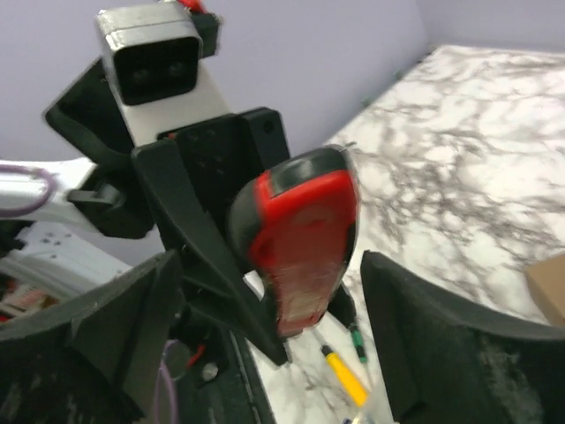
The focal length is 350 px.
When pixel <459, 405> and pixel <513, 253> are compared by distance to the camera, the closer is pixel <459, 405>.
Relative to the camera, pixel <468, 367> sits at a depth of 6.5cm.
For pixel <343, 76> versus pixel <51, 189>, closer to the camera is pixel <51, 189>.
Checking pixel <431, 192> against pixel <271, 246>, the one with less depth is pixel <271, 246>.
Straight-line distance, pixel <431, 192> to pixel <459, 405>: 52.4cm.
Between pixel <343, 76> and pixel <51, 189>, the distance is 67.7cm.
